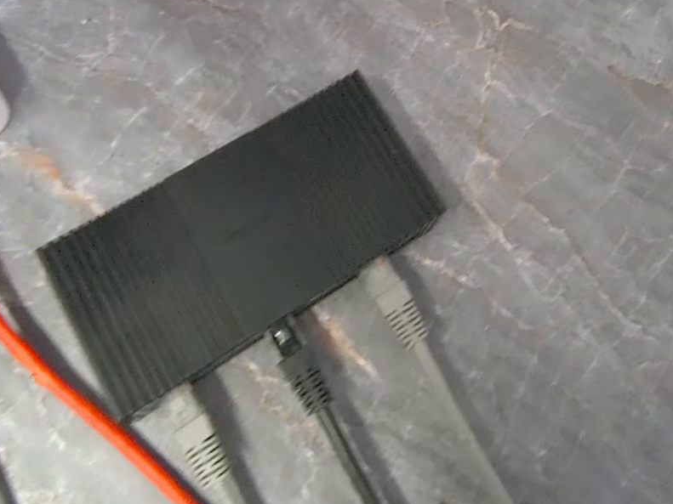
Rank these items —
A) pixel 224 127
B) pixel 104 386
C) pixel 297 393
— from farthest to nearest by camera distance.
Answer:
pixel 224 127
pixel 297 393
pixel 104 386

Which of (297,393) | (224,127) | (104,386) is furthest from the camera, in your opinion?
(224,127)

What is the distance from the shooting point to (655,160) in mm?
266

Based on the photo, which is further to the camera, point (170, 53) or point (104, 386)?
point (170, 53)

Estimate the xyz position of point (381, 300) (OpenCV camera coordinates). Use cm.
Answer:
(1.8, 1.8, 23.3)

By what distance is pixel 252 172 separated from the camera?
0.723ft

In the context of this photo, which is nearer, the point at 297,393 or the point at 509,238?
the point at 297,393

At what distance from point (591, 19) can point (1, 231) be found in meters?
0.284

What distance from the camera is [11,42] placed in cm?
24.7

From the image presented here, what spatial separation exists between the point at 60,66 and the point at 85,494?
16.6 centimetres

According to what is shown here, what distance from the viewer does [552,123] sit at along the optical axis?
265mm

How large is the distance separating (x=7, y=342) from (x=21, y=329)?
13mm

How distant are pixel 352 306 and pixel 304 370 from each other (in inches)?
1.42

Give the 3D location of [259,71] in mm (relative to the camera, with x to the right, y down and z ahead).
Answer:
(-35, -77, 256)

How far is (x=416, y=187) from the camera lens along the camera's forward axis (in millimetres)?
227

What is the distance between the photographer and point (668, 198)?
0.263m

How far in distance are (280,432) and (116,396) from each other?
0.209 feet

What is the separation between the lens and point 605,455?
23.6 centimetres

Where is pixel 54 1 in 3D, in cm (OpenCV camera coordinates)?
(-12.8, -10.7, 25.3)

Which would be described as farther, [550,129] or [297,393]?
[550,129]

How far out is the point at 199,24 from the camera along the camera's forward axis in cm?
25.8

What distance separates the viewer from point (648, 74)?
0.905ft

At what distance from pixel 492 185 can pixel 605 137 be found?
0.198ft
